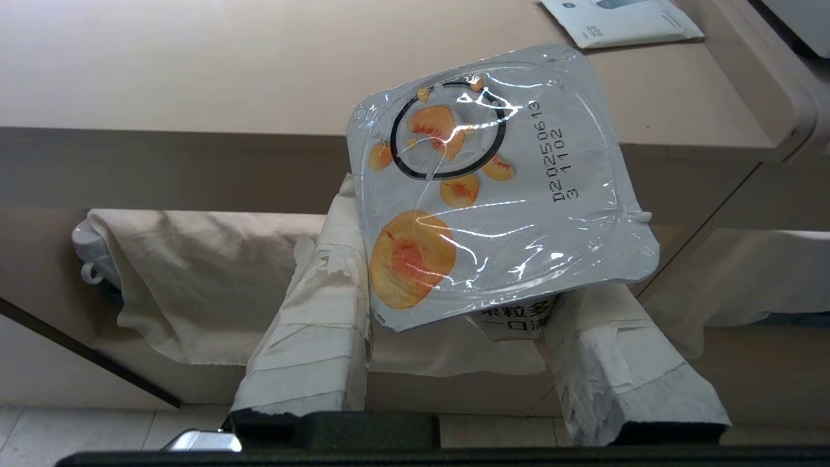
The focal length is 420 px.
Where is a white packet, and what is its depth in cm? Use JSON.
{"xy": [606, 23], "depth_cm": 36.8}
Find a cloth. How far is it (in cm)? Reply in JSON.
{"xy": [203, 261], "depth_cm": 65.7}
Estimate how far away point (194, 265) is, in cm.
66.0
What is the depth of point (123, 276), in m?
0.656
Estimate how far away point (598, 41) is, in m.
0.350
